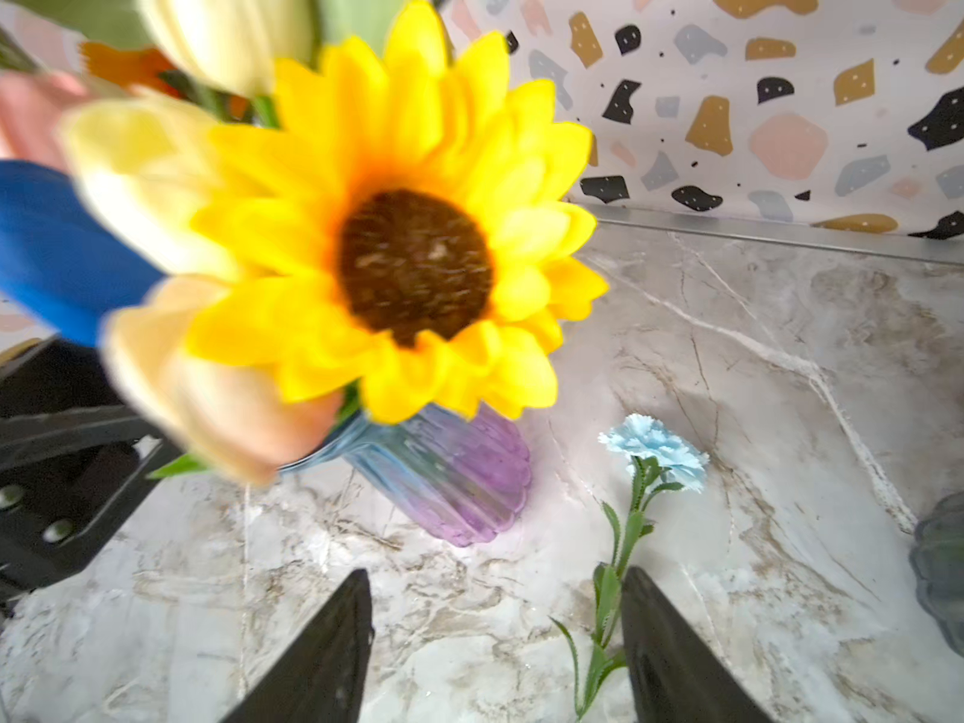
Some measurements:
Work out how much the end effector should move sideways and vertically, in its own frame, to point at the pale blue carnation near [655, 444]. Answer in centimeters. Right 11 centimeters; down 8 centimeters.
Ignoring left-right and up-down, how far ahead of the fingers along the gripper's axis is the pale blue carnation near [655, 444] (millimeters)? Around 160 millimeters.
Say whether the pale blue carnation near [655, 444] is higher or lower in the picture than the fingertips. Higher.
